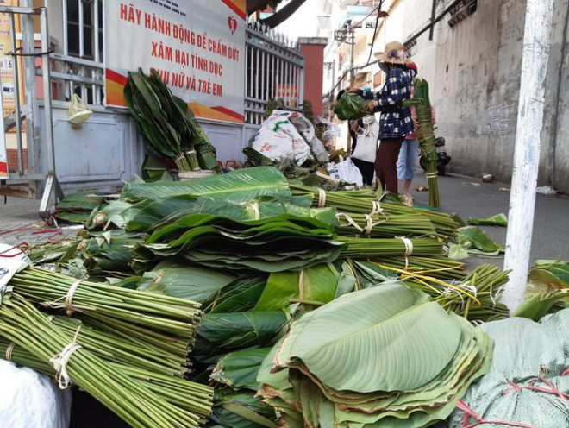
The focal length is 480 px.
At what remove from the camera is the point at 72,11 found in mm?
4738

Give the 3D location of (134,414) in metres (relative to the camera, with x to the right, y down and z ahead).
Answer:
(-0.44, 0.59, 1.41)

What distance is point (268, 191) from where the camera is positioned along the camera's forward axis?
2721mm

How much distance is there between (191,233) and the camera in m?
1.95

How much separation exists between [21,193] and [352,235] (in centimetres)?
317

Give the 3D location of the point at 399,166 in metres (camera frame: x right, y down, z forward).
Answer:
(1.47, -0.61, 6.10)

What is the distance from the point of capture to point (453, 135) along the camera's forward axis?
48.6 ft

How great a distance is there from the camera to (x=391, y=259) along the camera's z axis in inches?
99.0

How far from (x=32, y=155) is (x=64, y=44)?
1.16m

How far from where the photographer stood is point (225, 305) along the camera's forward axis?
76.0 inches

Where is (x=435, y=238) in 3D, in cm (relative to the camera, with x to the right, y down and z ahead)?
(90, 15, 284)

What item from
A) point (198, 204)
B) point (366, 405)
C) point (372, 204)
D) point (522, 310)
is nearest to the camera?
point (366, 405)

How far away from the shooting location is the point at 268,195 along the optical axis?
2.63 metres

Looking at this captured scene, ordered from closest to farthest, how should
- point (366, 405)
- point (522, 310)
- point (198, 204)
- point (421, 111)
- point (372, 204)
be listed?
point (366, 405) < point (522, 310) < point (198, 204) < point (372, 204) < point (421, 111)

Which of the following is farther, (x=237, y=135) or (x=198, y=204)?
(x=237, y=135)

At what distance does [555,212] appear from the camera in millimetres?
5855

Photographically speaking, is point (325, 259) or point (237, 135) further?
point (237, 135)

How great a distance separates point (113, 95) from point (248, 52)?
4.09 metres

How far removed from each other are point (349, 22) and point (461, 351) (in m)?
33.7

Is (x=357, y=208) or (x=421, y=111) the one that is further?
(x=421, y=111)

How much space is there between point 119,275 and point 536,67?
2.08 m

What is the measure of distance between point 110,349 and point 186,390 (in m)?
0.29

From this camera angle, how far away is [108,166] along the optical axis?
493cm
